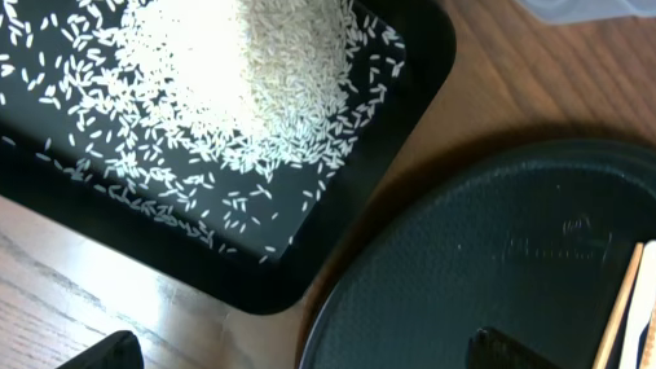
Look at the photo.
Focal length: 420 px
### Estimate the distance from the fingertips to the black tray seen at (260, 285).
16.3 cm

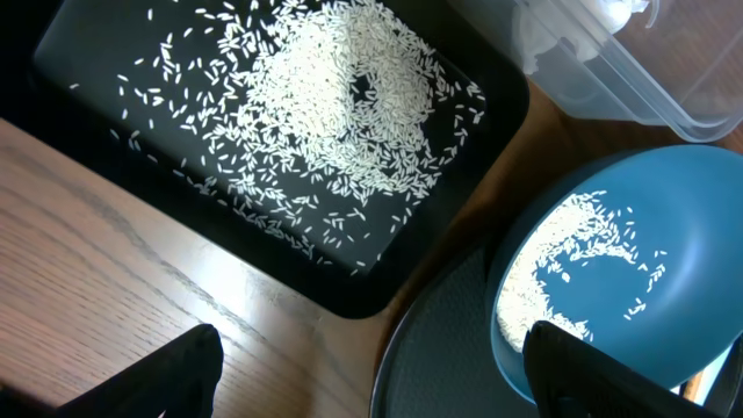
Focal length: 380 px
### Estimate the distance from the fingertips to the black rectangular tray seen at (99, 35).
25.7 cm

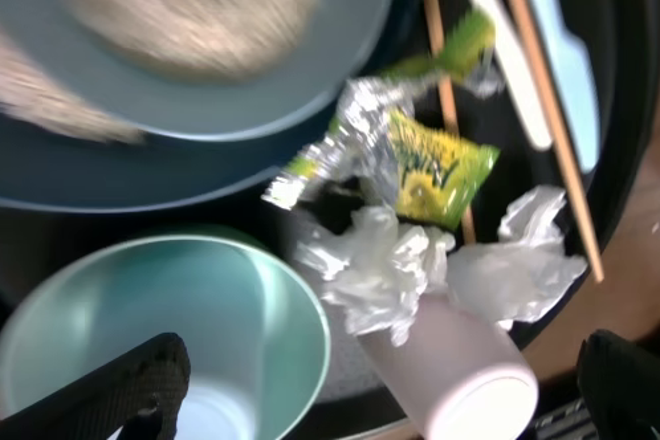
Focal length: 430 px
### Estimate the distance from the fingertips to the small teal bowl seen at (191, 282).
10.9 cm

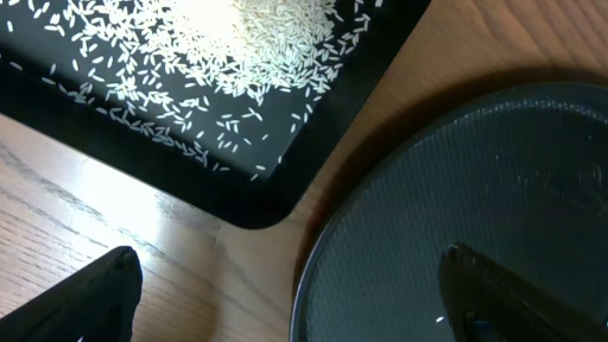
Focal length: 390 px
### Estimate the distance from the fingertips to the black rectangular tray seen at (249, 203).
15.7 cm

